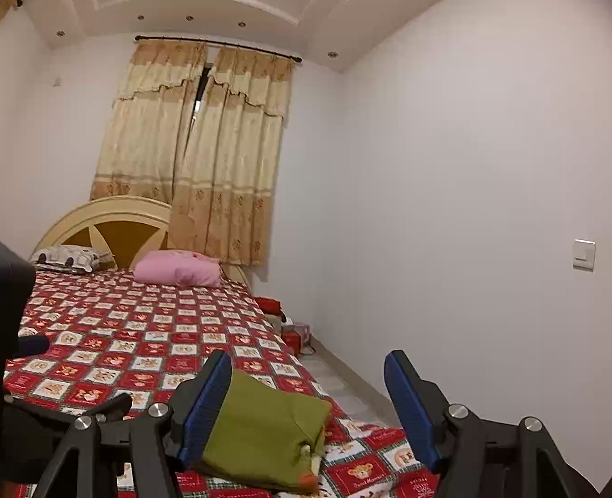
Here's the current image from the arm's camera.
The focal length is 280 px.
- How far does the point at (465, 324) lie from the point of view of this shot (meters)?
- 1.104 meters
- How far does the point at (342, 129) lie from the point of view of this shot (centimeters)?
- 241.9 centimeters
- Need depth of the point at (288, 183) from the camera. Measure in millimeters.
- 2416 millimeters
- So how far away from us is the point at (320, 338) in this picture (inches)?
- 91.7 inches
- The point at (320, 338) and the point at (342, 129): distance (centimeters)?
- 188.8 centimeters
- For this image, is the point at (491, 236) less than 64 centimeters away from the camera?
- no
